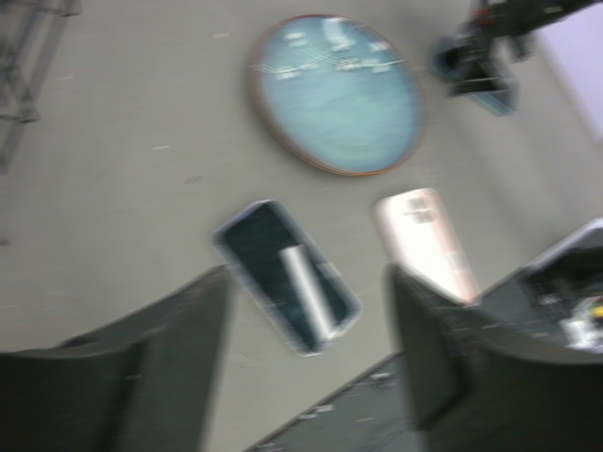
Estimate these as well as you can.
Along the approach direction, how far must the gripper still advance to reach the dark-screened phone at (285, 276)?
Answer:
approx. 110 millimetres
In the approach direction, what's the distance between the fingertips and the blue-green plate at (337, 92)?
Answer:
approx. 325 millimetres
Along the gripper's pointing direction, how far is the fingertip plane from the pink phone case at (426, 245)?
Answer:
approx. 183 millimetres
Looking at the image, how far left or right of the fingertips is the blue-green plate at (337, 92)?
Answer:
33 millimetres right
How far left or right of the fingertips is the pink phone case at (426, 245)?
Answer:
139 millimetres right
